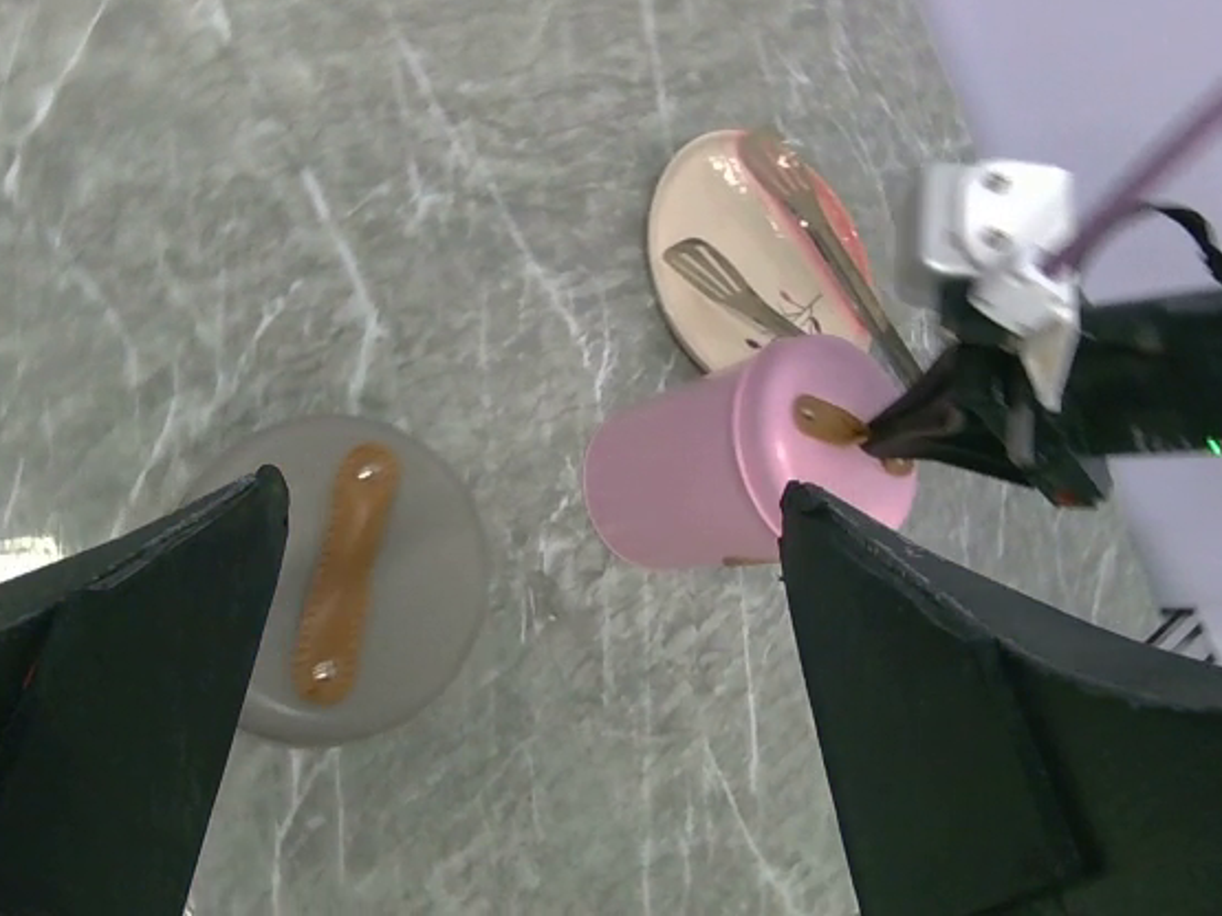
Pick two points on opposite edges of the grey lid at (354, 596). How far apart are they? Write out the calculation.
Real size ~ 10.2 cm
Opposite edges: (313, 418), (385, 727)
Apparent size = sqrt((385 - 313)**2 + (727 - 418)**2) = 317 px
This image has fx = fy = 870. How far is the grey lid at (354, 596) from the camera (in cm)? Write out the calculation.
Distance = focal length * real size / apparent size = 870 * 10.2 / 317 = 28.0 cm
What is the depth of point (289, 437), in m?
0.28
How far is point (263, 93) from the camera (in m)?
0.47
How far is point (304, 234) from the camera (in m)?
0.47
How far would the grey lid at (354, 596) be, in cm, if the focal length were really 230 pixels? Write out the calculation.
Distance = focal length * real size / apparent size = 230 * 10.2 / 317 = 7.4 cm
